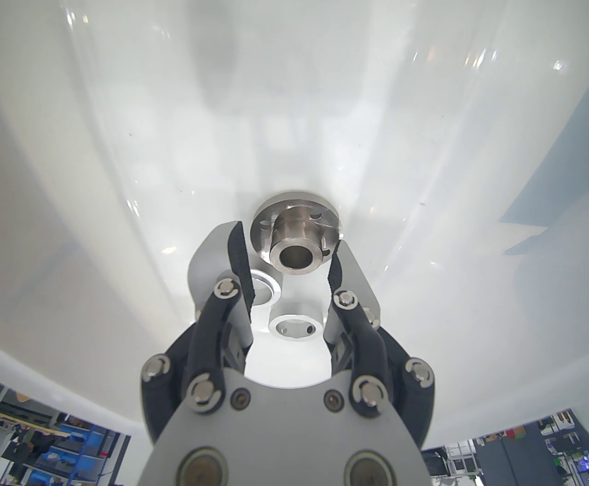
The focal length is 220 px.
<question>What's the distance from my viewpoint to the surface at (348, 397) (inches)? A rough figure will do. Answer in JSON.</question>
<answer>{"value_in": 2}</answer>
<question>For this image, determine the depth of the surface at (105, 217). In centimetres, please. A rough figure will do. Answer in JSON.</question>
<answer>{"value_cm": 14}</answer>
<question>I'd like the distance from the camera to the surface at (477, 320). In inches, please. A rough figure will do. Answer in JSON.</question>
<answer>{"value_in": 8}</answer>
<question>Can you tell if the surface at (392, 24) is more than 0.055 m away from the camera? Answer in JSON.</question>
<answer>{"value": true}</answer>
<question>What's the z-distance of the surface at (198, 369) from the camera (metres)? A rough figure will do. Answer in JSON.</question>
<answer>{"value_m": 0.06}</answer>
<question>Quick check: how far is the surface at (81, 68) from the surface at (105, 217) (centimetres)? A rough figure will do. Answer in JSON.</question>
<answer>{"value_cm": 9}</answer>
